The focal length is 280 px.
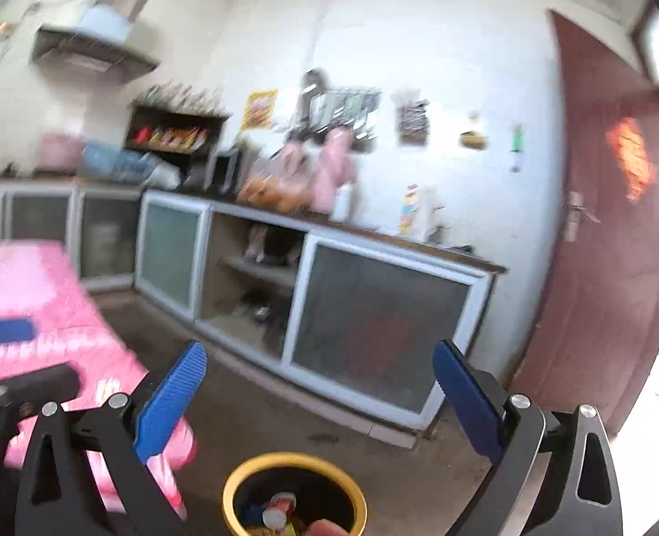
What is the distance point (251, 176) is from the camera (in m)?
1.07

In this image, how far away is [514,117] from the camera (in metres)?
1.07

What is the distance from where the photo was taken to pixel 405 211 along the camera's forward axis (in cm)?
132.2

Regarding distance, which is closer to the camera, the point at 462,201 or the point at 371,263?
the point at 371,263

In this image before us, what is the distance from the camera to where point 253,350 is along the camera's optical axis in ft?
3.78

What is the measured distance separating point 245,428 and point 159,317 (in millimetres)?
929

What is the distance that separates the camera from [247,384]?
1.13 meters

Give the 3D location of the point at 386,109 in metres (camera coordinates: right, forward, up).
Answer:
(0.321, 1.355, 0.865)

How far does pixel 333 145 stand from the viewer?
1228 millimetres

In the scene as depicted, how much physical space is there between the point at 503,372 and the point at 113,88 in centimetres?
312.3

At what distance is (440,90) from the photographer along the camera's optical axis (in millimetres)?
1222

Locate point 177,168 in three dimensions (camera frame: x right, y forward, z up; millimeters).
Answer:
(-1206, 1914, 789)

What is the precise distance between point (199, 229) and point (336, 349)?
2.597 ft

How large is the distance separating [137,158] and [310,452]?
5.454ft

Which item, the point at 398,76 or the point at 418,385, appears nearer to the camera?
the point at 418,385

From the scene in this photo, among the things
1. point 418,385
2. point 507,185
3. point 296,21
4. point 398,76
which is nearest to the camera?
point 418,385

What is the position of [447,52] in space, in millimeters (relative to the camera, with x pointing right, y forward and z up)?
(696, 1170, 1233)

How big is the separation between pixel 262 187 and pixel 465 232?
3.158ft

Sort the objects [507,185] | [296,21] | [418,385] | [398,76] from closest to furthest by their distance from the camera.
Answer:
[418,385] → [507,185] → [398,76] → [296,21]

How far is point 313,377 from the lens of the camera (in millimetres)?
1024

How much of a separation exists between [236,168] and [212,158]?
15.1 centimetres

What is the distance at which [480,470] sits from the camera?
773 mm
